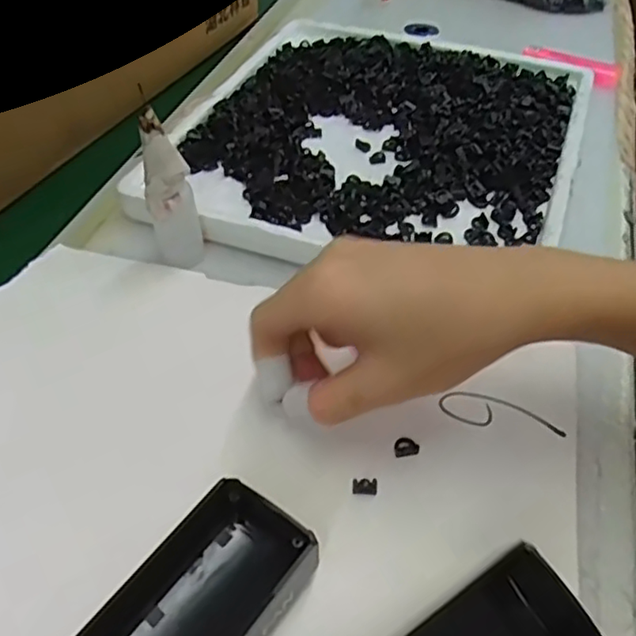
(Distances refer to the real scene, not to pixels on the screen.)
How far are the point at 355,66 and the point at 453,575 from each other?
375mm

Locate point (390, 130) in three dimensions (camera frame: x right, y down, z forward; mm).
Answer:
(49, -128, 428)

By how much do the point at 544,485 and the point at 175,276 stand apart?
0.217m

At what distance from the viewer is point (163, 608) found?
0.227 metres

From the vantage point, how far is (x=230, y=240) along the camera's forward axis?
0.360 m

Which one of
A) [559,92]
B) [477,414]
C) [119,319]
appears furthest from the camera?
[559,92]

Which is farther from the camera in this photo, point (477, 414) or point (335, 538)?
point (477, 414)

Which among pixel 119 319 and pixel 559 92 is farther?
pixel 559 92

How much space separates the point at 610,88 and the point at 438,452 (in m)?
0.368

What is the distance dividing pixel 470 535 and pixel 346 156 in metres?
0.252

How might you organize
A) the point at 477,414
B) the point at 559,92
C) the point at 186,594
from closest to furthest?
the point at 186,594, the point at 477,414, the point at 559,92

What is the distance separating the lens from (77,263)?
1.153 feet

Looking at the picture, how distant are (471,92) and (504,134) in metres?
0.055

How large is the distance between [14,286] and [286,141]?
0.606ft

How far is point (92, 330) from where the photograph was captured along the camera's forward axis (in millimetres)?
331

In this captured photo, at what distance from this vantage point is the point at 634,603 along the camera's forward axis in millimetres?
236

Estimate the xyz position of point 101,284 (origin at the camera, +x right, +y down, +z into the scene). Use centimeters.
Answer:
(-11.9, -1.8, 34.5)

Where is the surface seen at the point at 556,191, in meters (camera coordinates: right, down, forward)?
(0.144, -0.077, 0.379)

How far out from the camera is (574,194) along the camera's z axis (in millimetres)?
382

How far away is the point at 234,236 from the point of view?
0.357 metres

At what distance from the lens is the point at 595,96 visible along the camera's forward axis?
0.463m

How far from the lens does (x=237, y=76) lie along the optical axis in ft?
1.550

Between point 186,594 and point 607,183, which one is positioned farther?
point 607,183
